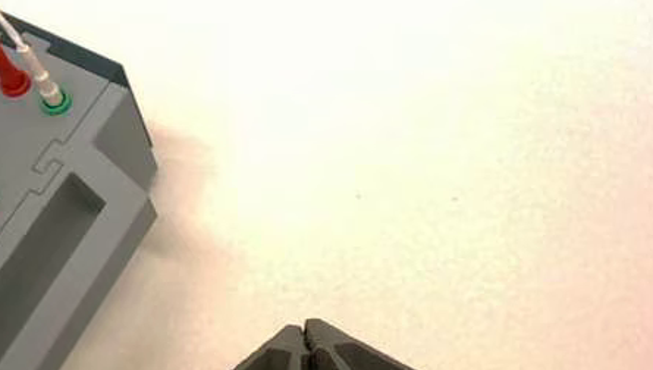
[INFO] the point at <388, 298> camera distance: 13.1 in.
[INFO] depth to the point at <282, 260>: 13.3 in.
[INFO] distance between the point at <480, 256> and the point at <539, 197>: 2.0 in.
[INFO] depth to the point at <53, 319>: 9.4 in.
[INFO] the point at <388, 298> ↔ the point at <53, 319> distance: 6.7 in.
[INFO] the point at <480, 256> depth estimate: 13.7 in.
